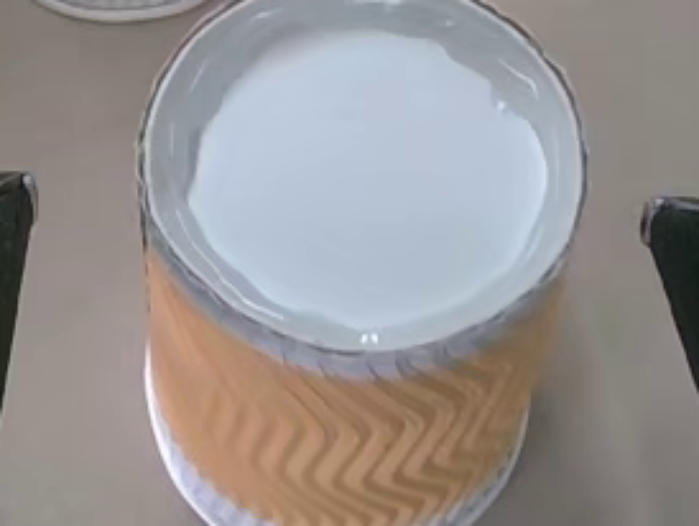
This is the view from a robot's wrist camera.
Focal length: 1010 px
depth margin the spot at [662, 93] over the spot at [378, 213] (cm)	11
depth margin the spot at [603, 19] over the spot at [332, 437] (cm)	10
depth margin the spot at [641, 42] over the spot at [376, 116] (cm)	11
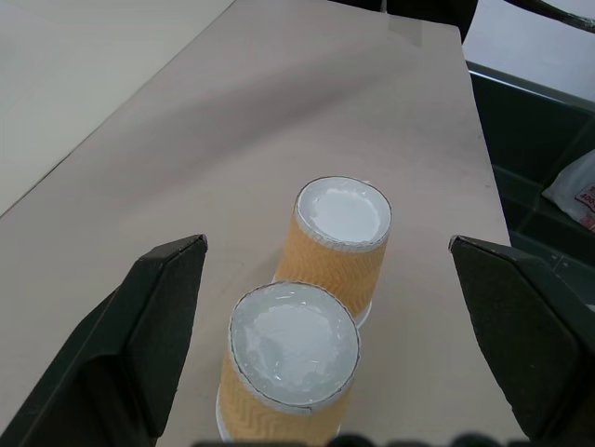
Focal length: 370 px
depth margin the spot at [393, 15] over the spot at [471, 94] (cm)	19
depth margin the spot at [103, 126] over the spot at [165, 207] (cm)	6
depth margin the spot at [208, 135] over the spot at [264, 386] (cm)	23
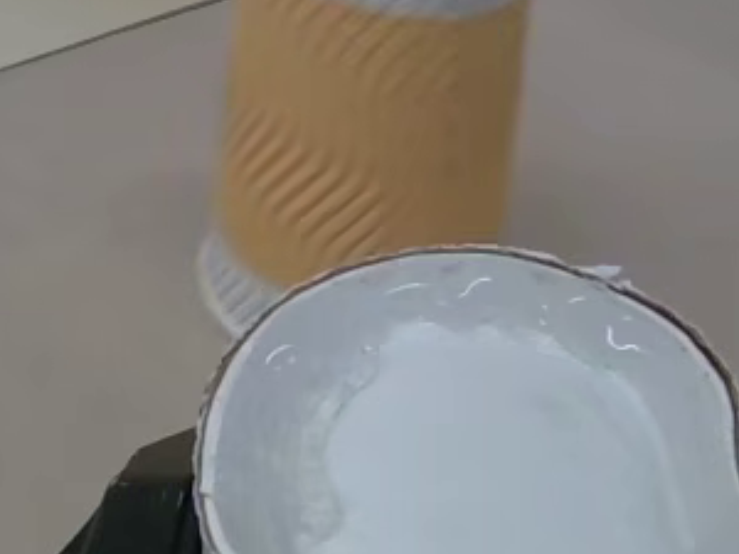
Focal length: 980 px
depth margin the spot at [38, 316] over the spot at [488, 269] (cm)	13
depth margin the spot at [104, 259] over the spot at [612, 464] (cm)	15
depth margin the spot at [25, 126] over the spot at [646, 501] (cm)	19
